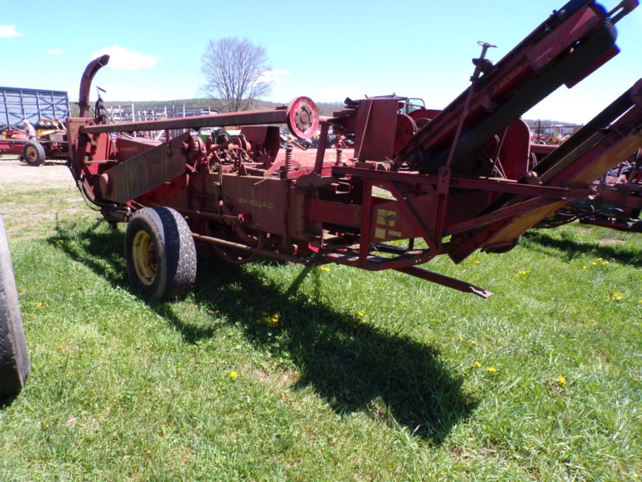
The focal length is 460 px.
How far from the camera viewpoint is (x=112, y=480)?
7.80 feet

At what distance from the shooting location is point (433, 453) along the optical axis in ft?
8.82

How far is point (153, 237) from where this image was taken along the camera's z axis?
4.28 m

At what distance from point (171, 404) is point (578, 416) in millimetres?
2654

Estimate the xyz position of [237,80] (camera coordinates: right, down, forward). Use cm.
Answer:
(-734, -1420, 4056)

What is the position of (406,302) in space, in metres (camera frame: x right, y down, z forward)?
(0.85, 0.61, 4.59)

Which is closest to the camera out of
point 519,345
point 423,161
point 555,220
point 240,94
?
point 423,161

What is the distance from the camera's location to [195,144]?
4.58 m

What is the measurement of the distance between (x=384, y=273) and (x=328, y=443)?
2886mm

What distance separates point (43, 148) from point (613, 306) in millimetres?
7281

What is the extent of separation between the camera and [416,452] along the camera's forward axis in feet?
8.81

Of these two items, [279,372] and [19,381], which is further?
[279,372]

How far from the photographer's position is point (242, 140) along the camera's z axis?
5121 mm

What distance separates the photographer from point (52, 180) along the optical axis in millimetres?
13953

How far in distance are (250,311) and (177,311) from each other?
0.66m

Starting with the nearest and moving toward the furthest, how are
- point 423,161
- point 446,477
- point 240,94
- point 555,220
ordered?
point 446,477 < point 423,161 < point 555,220 < point 240,94

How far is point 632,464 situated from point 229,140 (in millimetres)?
3991

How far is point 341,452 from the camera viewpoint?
2.65 m

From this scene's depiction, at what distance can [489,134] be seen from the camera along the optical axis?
2.87 m

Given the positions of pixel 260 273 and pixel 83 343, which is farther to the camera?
pixel 260 273

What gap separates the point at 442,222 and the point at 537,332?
5.94 feet

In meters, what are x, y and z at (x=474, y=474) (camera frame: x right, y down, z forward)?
(0.85, 1.30, 2.55)
